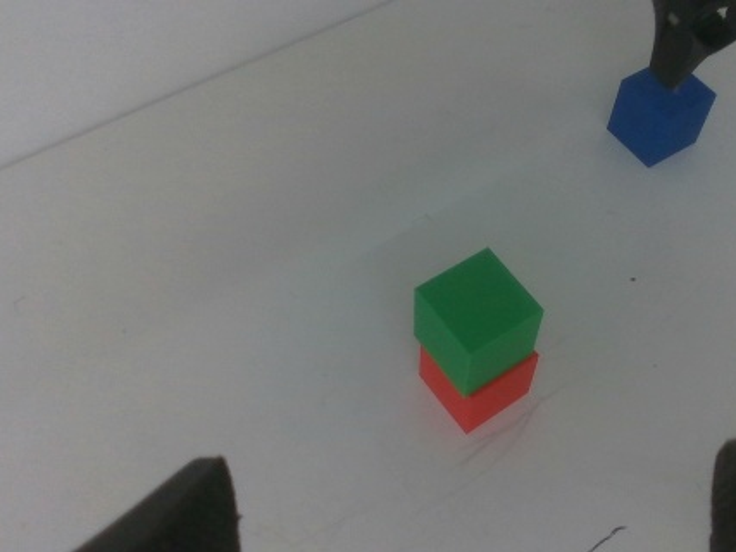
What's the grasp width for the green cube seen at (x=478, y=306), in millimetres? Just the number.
65

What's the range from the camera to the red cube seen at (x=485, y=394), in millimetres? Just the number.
446

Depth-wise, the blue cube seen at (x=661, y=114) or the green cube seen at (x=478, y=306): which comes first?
green cube

